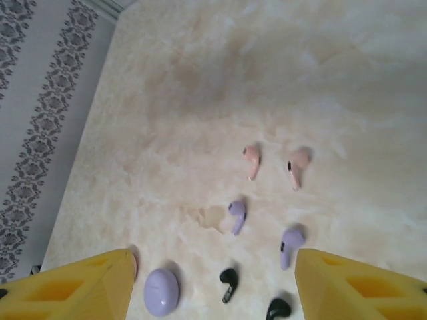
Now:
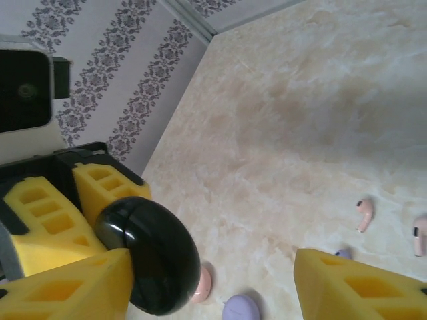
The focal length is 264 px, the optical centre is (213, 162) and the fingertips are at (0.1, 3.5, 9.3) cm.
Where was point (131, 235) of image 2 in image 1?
out of view
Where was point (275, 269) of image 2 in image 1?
[187, 236]
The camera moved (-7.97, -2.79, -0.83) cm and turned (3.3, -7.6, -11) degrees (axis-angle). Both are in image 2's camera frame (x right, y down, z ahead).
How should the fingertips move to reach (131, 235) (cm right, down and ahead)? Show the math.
Same point in image 1: out of view, so can't triangulate
Depth by eye ≈ 9.2 cm
Right of the camera = (x - centre x) × depth / focal length = (131 - 213) × 9.2 / 264 = -2.9 cm
Down from the camera = (y - centre y) × depth / focal length = (235 - 162) × 9.2 / 264 = 2.5 cm
From the fingertips = (right, down, depth) - fingertips = (-2.9, 2.5, 9.2) - (0.1, 3.5, 9.3) = (-3.0, -1.0, -0.1) cm
Between the fingers? maybe
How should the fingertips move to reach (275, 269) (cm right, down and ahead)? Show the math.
Same point in image 1: (187, 236)
Lens distortion: small
With the camera's turn undone = (187, 236) rotated by (-3.3, 7.6, 11) degrees = (207, 249)
Parallax in x = 207 - 275 = -68 px
Pixels from centre = 207 - 213 = -6 px
Depth = (focal length × move right - pixels from centre × move ahead) / parallax = (264 × (-7.97) - (-6) × (-0.83)) / (-68) = (-2104.08 - 4.98) / (-68) = -2109.06 / (-68) = 31.0 cm
Right of the camera = (x - centre x) × depth / focal length = (275 - 213) × 31.0 / 264 = 7.3 cm
Down from the camera = (y - centre y) × depth / focal length = (269 - 162) × 31.0 / 264 = 12.6 cm
From the fingertips = (right, down, depth) - fingertips = (7.3, 12.6, 31.0) - (0.1, 3.5, 9.3) = (7.2, 9.1, 21.7) cm
Between the fingers? no
